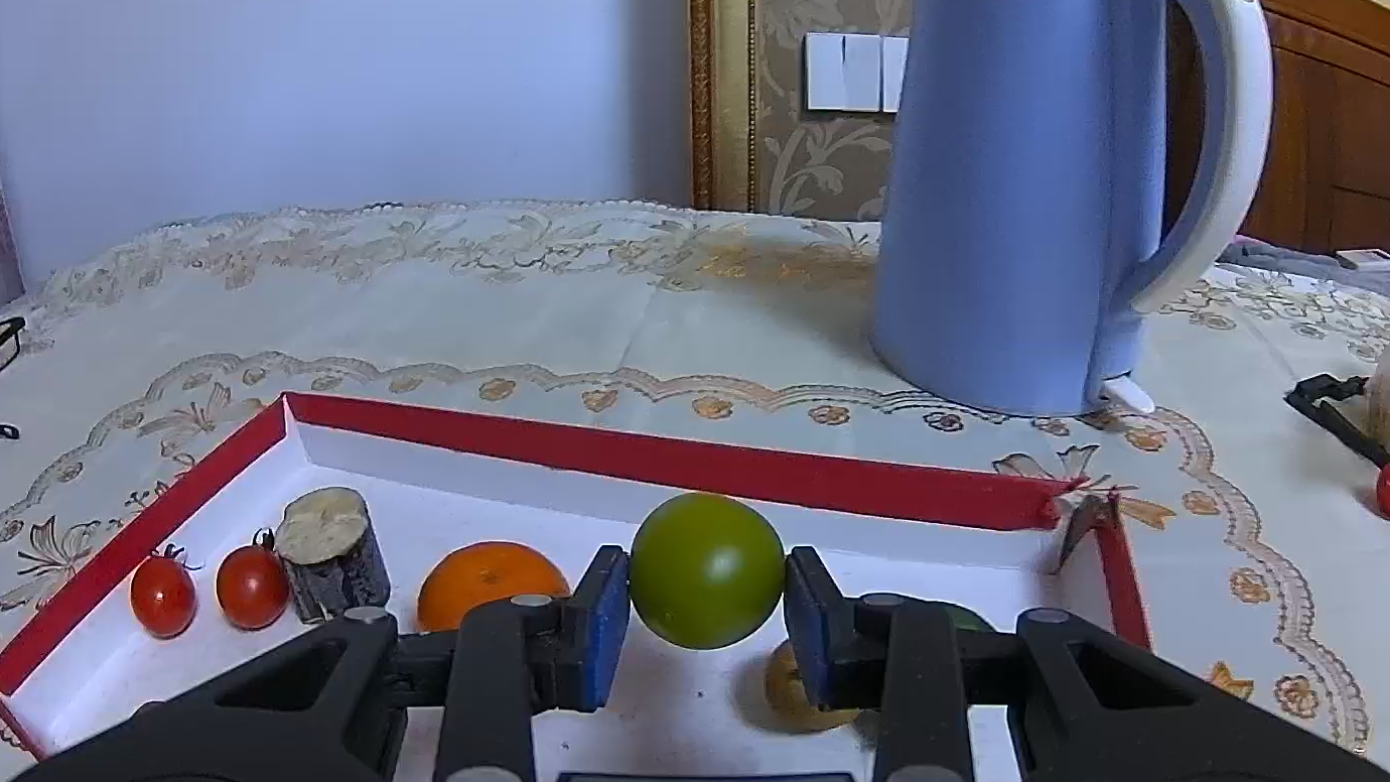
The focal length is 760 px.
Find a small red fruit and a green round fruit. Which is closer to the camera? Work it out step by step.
Small red fruit: at (162, 588), depth: about 20.0 cm
Green round fruit: at (705, 560), depth: about 13.3 cm
Comparison: 13.3 < 20.0
Closer to the camera: green round fruit
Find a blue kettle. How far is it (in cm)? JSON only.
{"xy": [1024, 260], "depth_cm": 30.3}
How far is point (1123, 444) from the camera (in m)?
0.306
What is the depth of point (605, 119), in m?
0.902
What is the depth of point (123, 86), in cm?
81.4
